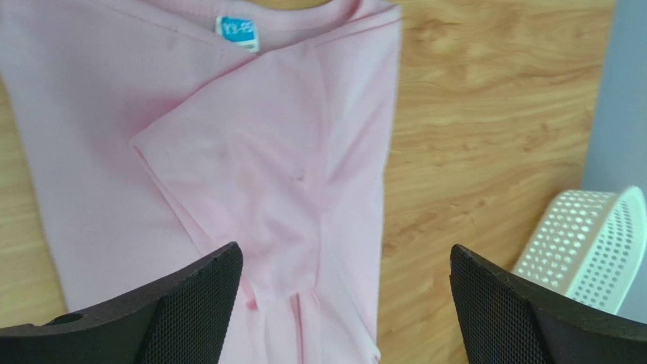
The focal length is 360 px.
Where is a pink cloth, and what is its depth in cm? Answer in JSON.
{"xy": [204, 144], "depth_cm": 22.0}
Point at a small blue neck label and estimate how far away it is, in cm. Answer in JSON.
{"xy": [236, 29], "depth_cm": 21.3}
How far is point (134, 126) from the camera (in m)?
0.195
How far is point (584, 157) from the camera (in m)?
0.550
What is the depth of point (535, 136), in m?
0.449
